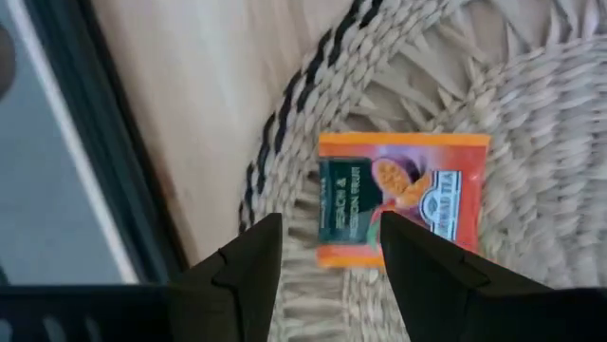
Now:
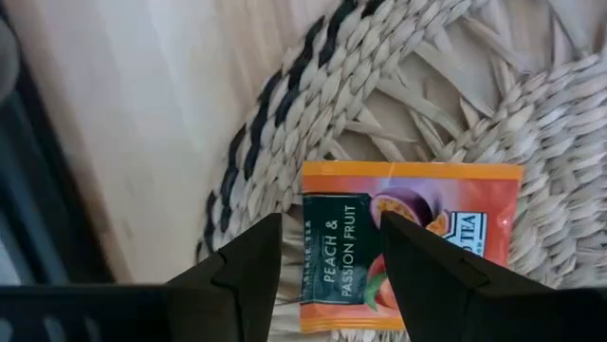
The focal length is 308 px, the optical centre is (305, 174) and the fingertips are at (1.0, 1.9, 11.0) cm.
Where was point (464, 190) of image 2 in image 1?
[443, 154]
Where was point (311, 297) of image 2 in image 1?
[326, 239]
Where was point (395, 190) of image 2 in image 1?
[391, 155]
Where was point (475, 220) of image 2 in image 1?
[452, 177]
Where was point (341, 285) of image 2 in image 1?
[349, 229]
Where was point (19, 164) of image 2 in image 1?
[118, 149]
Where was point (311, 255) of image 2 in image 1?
[325, 205]
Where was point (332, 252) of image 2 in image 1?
[342, 203]
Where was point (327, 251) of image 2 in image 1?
[338, 202]
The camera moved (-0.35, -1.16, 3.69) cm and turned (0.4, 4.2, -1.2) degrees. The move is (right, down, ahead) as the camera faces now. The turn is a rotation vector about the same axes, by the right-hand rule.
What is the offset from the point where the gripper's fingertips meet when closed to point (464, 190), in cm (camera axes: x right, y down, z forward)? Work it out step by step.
Match in image 1: (443, 154)
Lens distortion: small
Without the rotation = (443, 154) rotated by (-0.4, -4.2, 1.2) degrees = (417, 159)
Parallax in x = 417 − 464 = -47 px
Pixels from centre = 417 − 305 = 112 px
Depth = (focal length × move right − pixels from centre × move ahead) / parallax = (308 × (-0.35) − 112 × 3.69) / (-47) = (-107.8 − 413.28) / (-47) = -521.08 / (-47) = 11.1 cm
Right of the camera = (x − centre x) × depth / focal length = (464 − 305) × 11.1 / 308 = 5.7 cm
Down from the camera = (y − centre y) × depth / focal length = (190 − 174) × 11.1 / 308 = 0.6 cm
Offset = (right, down, depth) − fingertips = (5.7, 0.6, 11.1) − (1.0, 1.9, 11.0) = (4.7, -1.3, 0.1) cm
If I closed now, would that point be between the fingertips? maybe
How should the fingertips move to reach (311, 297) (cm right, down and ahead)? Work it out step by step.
Match in image 1: (326, 239)
Lens distortion: small
Without the rotation = (326, 239) rotated by (-0.4, -4.2, 1.2) degrees = (302, 241)
Parallax in y = 241 − 297 = -56 px
Pixels from centre = 241 − 174 = 67 px
Depth = (focal length × move down − pixels from centre × move ahead) / parallax = (308 × (-1.16) − 67 × 3.69) / (-56) = (-357.28 − 247.23) / (-56) = -604.51 / (-56) = 10.8 cm
Right of the camera = (x − centre x) × depth / focal length = (311 − 305) × 10.8 / 308 = 0.2 cm
Down from the camera = (y − centre y) × depth / focal length = (297 − 174) × 10.8 / 308 = 4.3 cm
Offset = (right, down, depth) − fingertips = (0.2, 4.3, 10.8) − (1.0, 1.9, 11.0) = (-0.8, 2.4, -0.2) cm
If I closed now, would that point be between the fingertips? no
